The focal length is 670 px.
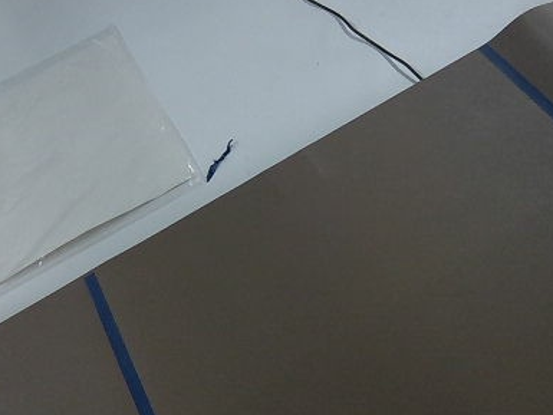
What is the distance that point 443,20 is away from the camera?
0.766 meters

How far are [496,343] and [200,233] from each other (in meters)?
0.251

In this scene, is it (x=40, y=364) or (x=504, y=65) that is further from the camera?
(x=504, y=65)

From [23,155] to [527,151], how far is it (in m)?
0.558

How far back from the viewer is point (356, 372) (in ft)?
1.563

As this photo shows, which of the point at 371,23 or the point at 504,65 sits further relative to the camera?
the point at 371,23

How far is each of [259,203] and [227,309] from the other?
0.097 m

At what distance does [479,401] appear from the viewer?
0.449 m

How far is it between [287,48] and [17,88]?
343 millimetres

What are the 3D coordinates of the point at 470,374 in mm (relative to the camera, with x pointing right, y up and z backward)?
(134, -116, -459)

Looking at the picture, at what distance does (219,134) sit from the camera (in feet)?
2.450

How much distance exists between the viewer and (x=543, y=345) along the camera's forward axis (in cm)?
45.8

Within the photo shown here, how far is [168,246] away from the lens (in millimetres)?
563

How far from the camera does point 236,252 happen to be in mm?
546

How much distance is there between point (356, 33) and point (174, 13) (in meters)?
0.243

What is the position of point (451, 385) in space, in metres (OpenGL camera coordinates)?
(0.121, -0.123, -0.458)

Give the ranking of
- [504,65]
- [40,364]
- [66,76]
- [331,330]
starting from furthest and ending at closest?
[66,76]
[504,65]
[40,364]
[331,330]

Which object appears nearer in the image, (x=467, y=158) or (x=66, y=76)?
(x=467, y=158)

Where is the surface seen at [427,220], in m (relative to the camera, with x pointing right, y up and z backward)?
(0.119, -0.010, -0.524)

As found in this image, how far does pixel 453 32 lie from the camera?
0.754 m

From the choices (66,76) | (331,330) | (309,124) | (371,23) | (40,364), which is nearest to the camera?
(331,330)

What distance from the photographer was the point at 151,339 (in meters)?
0.523

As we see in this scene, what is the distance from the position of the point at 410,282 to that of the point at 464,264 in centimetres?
4.3
